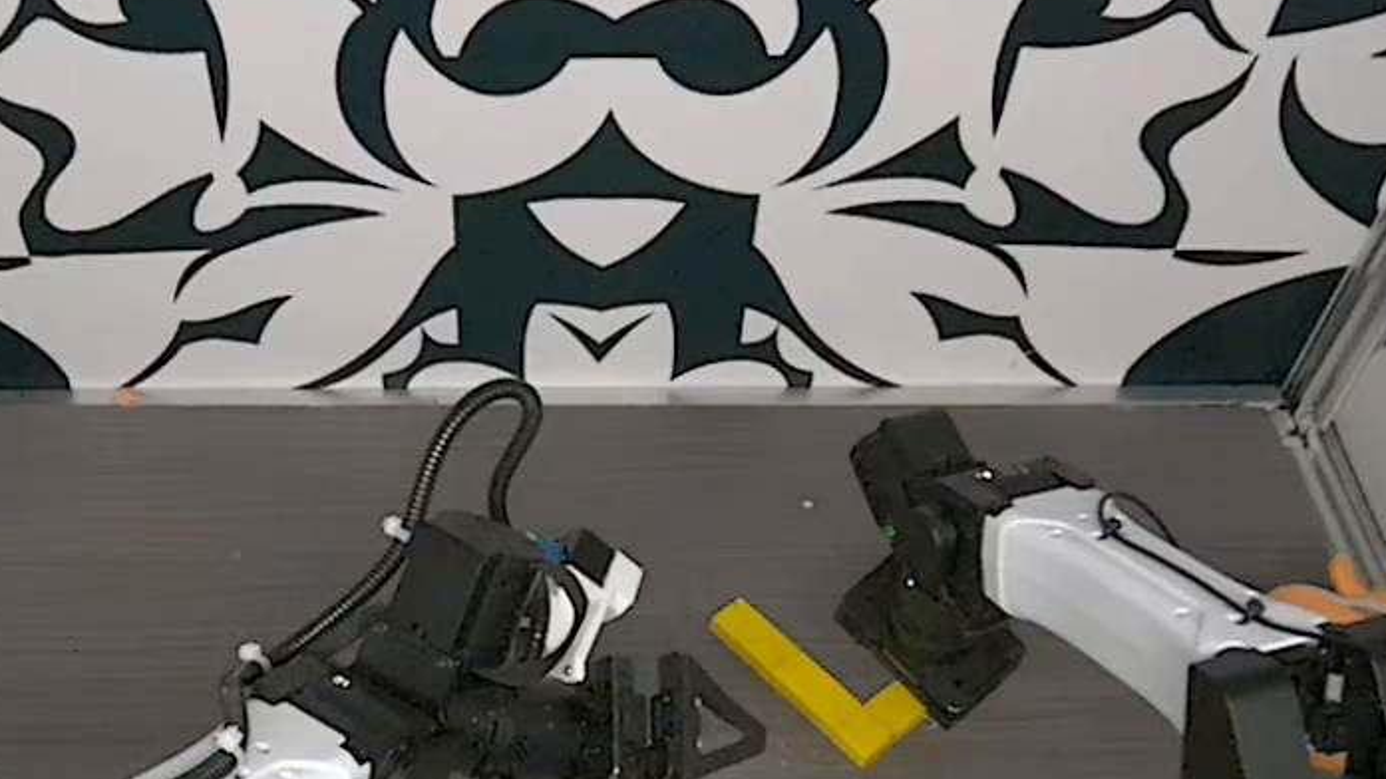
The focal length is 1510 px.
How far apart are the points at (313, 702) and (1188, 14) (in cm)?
77.9
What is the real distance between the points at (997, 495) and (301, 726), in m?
0.369
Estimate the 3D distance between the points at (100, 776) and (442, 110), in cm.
65.3
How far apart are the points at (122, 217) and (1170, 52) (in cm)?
76.0
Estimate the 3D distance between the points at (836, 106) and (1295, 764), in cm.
64.6
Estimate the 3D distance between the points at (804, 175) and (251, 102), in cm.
40.5
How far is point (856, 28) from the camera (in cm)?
102.0
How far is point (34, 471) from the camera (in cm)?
122.2
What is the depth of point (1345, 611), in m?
0.991
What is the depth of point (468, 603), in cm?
68.5
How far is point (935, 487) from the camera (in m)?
0.786
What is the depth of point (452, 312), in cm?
121.1
